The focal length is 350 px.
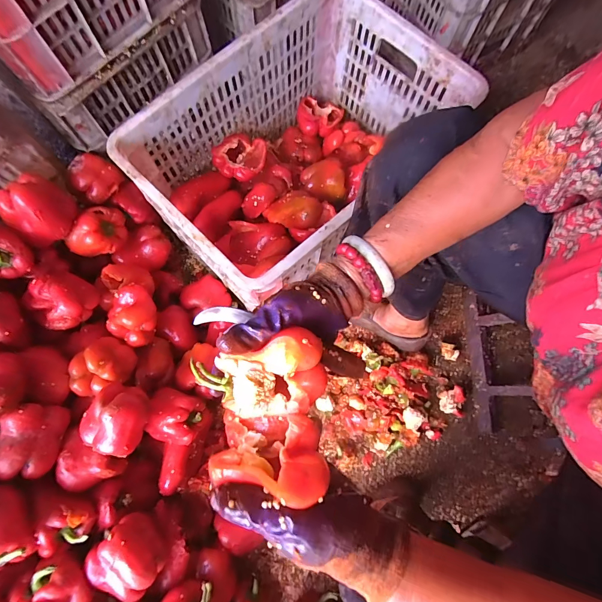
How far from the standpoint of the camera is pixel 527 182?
29.8 cm

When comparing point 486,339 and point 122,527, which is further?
point 486,339

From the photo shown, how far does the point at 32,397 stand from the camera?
0.524 m

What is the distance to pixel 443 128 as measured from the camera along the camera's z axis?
14.92 inches

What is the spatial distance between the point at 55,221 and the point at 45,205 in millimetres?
27

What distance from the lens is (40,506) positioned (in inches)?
18.70

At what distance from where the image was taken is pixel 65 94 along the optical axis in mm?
552

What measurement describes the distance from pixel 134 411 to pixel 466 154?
52.7cm

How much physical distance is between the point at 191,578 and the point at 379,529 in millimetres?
459

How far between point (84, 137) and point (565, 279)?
2.475 ft

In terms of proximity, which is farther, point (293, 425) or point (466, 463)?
point (466, 463)

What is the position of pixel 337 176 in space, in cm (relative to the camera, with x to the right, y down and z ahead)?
(7.5, -25.9, 74.0)

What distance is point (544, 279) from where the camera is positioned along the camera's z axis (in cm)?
32.0

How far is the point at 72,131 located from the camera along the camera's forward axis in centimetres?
61.0

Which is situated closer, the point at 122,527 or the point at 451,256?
the point at 451,256

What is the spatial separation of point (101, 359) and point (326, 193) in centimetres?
53.7

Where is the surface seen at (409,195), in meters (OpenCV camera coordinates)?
(0.102, -0.099, 0.338)

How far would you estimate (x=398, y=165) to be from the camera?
37.9 cm

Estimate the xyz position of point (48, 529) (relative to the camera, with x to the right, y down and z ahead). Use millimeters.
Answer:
(-359, 325, 466)

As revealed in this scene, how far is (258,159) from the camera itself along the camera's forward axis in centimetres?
75.4

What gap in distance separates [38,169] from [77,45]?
209mm

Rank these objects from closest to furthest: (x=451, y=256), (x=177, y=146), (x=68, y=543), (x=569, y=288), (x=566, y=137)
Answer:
(x=566, y=137)
(x=569, y=288)
(x=451, y=256)
(x=68, y=543)
(x=177, y=146)

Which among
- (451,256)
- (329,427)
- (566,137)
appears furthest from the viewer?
(329,427)
